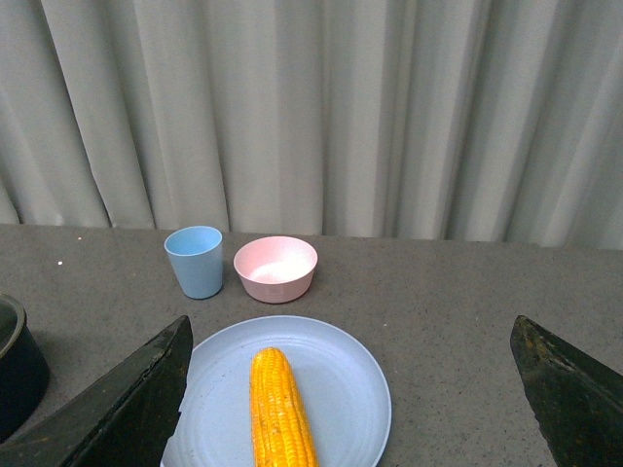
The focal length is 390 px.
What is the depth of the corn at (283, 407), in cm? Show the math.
Physical size ≈ 4.6 cm
Endpoints: (251, 411), (303, 406)
Size in the image = √((303 − 251)² + (411 − 406)²) = 52 px
Distance from the camera = focal length × physical size ÷ size in the image = 390 × 4.6 ÷ 52 = 34.5 cm
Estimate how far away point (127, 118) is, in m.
0.628
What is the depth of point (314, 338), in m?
0.461
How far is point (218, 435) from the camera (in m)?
0.365
